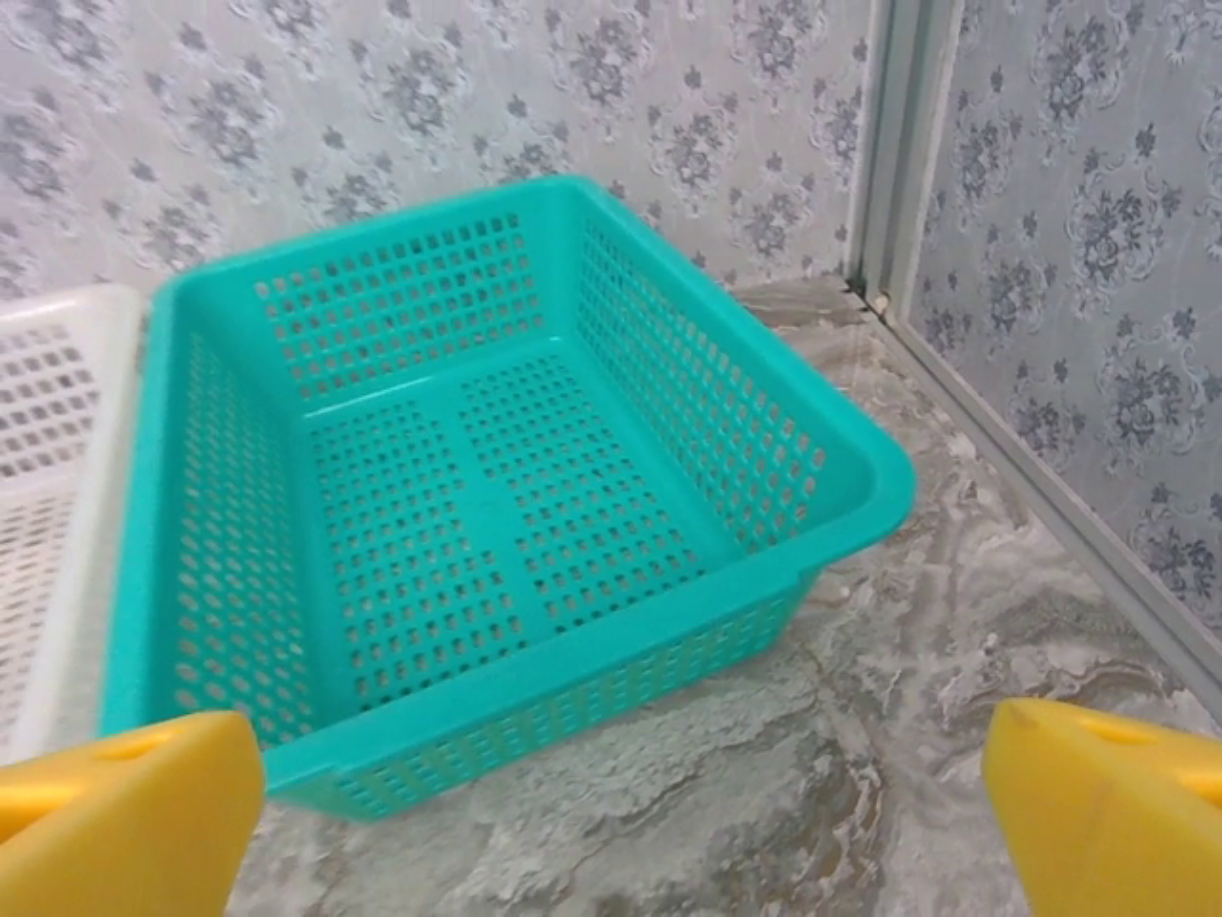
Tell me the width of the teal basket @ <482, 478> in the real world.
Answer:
26.4 cm or so.
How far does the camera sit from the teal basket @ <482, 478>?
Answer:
The teal basket @ <482, 478> sits about 42.5 cm away.
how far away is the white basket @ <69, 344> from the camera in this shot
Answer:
Approximately 42.7 cm.
